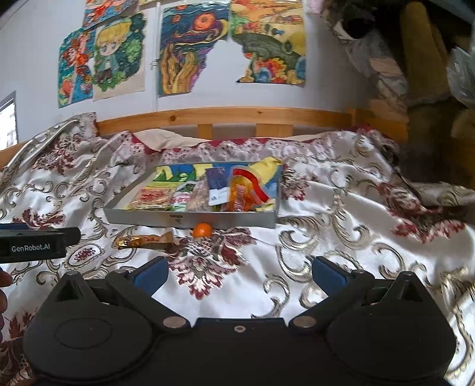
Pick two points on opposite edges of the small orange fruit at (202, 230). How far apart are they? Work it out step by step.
Real size ~ 3.1 cm
Endpoints: (193, 230), (212, 230)
Size in pixels = 212 - 193 = 19 px
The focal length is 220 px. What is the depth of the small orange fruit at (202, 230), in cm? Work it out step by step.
Distance from the camera = focal length * real size / size in pixels = 220 * 3.1 / 19 = 35.9 cm
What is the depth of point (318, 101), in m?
0.69
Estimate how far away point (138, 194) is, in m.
0.42
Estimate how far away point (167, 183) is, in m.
0.57
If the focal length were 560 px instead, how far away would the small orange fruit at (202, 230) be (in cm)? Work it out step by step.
Distance from the camera = focal length * real size / size in pixels = 560 * 3.1 / 19 = 91.4 cm
